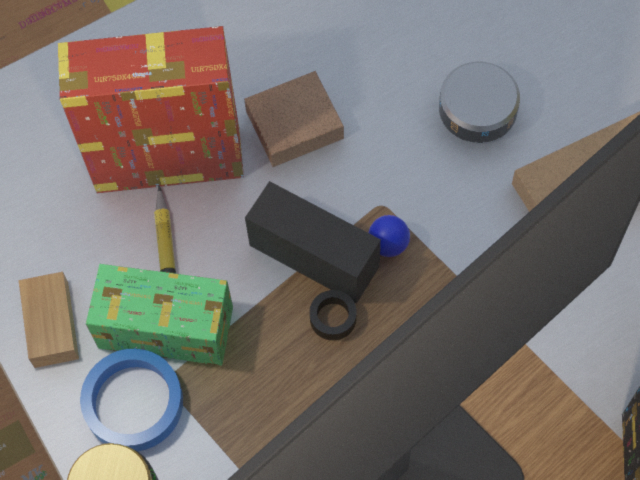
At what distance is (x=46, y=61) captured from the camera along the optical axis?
5.017ft

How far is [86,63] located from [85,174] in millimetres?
206

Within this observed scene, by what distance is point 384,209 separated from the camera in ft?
4.746

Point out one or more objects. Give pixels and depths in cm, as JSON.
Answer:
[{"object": "box", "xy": [294, 118], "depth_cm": 145.9}]

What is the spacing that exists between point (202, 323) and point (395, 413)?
33.5cm

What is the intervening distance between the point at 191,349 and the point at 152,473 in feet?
0.527

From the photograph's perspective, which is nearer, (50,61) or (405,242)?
(405,242)

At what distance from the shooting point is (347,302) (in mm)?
1385

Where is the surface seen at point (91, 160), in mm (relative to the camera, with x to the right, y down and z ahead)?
(-231, -80, 1393)

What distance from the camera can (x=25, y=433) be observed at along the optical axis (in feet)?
7.314

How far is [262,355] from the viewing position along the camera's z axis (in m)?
1.384

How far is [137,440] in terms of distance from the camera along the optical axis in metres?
1.327

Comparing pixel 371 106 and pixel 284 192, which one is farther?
pixel 371 106

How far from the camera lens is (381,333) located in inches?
54.76

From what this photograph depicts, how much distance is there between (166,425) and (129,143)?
11.06 inches

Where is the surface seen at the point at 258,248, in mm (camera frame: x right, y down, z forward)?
(-64, 9, 1425)

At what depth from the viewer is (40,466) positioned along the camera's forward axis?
2.207 metres
